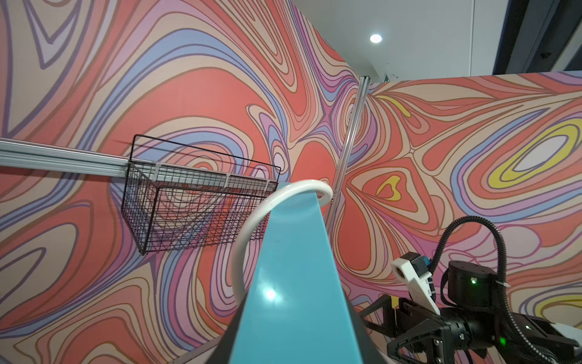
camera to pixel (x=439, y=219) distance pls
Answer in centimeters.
Close to 70.2 centimeters.
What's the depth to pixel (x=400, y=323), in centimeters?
Estimated at 37.5 centimeters.
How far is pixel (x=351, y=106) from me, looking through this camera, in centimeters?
It's 92.9 centimeters away.
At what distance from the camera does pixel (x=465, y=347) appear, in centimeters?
31.8 centimeters from the camera.
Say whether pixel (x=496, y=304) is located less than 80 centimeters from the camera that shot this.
yes
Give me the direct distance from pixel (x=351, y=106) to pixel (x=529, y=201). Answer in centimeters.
Straight line: 65.3 centimeters.
